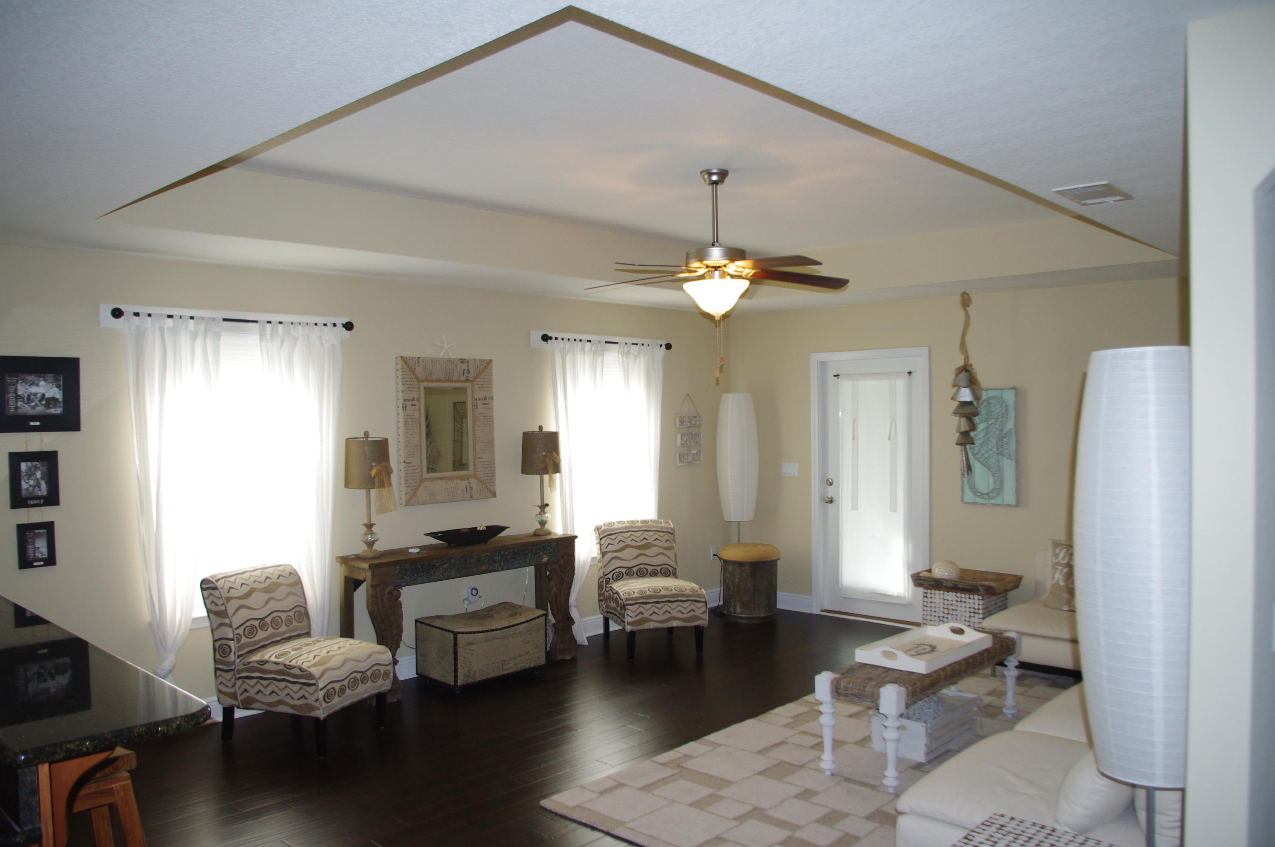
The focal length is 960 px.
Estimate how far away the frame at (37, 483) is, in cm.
446.1
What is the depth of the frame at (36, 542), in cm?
445.4
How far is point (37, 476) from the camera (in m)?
4.450
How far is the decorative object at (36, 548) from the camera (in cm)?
445.4
